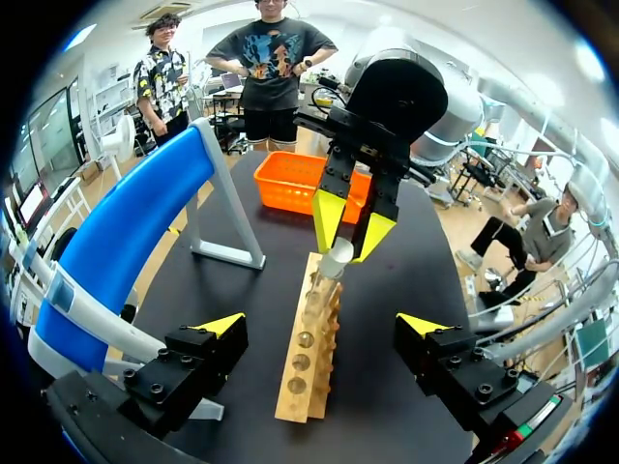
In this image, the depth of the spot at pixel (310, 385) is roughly 7.7 in.
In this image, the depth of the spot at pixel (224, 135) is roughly 82.9 in.
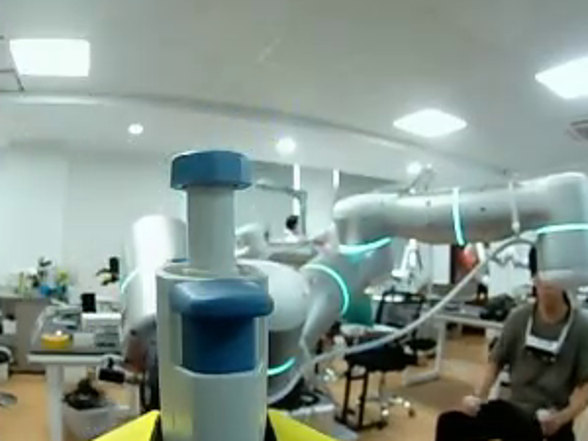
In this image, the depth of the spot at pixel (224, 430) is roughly 3.2 in.
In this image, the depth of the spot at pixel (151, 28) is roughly 96.4 in.
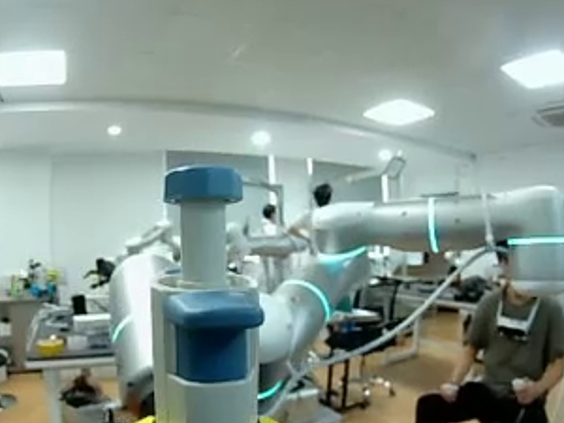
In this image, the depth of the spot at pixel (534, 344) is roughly 57.8 in.
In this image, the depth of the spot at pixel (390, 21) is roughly 95.8 in.
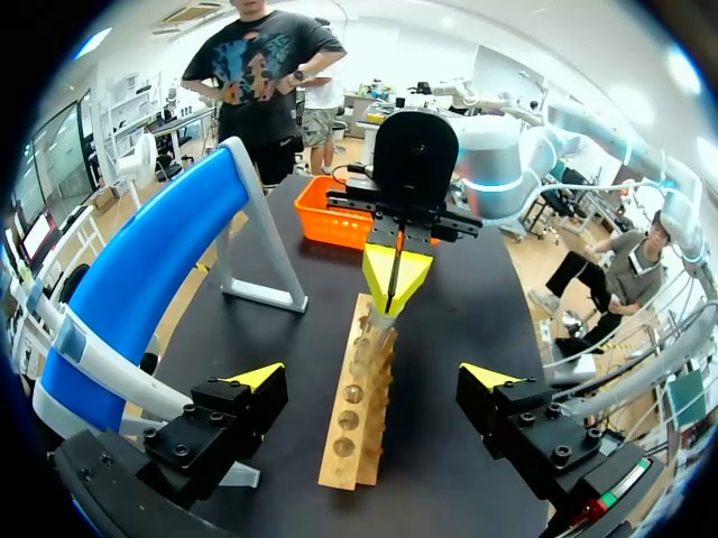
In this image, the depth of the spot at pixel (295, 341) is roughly 13.7 in.
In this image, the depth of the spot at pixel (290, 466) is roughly 8.9 in.
